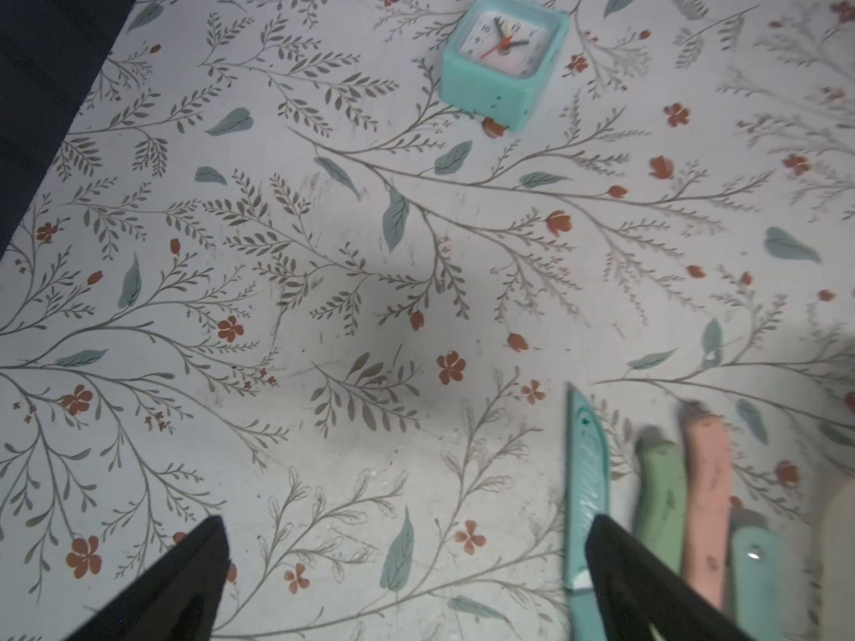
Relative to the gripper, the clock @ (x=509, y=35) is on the right.
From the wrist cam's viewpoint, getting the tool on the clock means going up.
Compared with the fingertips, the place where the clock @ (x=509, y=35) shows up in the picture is higher.
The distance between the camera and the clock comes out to 0.221m.
